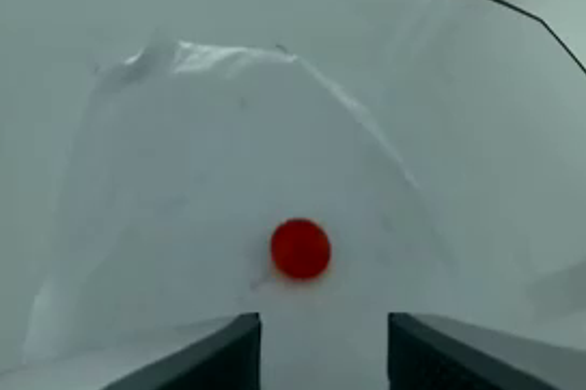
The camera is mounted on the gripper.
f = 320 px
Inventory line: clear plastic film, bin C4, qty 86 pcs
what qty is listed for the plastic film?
86 pcs
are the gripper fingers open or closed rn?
They're open, with a clear gap between them.
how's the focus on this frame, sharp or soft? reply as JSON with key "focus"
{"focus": "soft"}
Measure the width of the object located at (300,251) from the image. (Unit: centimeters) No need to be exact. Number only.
3
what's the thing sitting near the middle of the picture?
small round red object
